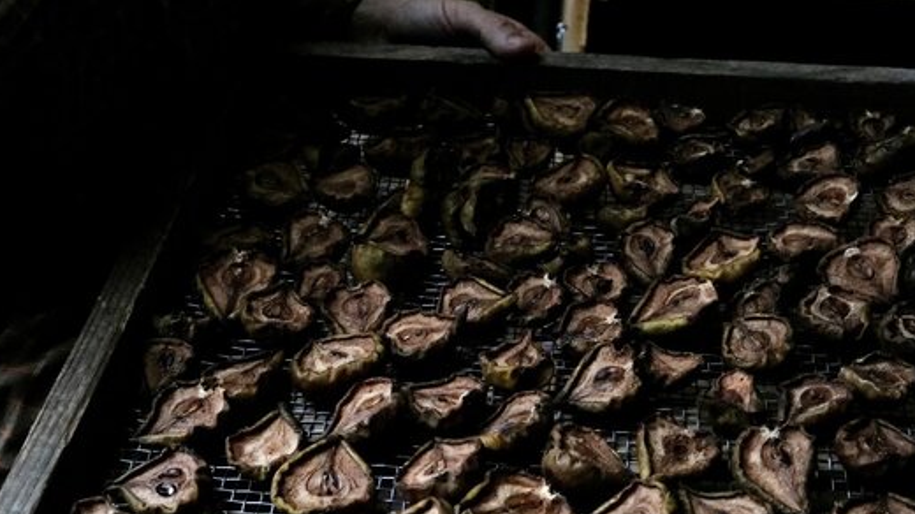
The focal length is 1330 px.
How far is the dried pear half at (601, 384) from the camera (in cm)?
74.6
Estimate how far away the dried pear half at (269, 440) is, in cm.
72.0
